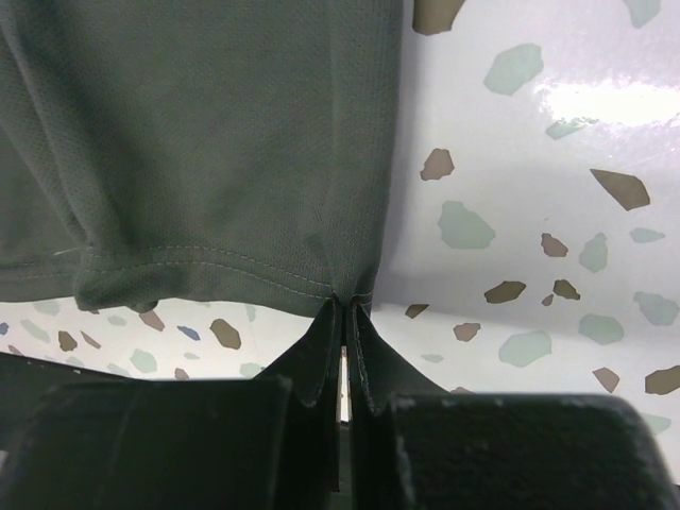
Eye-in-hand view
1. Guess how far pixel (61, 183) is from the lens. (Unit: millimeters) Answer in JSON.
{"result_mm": 143}
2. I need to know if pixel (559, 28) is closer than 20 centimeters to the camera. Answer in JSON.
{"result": true}
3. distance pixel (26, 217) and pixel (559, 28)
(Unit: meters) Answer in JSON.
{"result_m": 0.201}
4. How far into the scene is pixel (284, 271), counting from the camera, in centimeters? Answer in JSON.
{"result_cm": 15.3}
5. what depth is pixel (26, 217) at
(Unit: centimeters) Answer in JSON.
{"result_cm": 17.2}
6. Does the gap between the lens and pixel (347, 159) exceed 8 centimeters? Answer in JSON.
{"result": true}
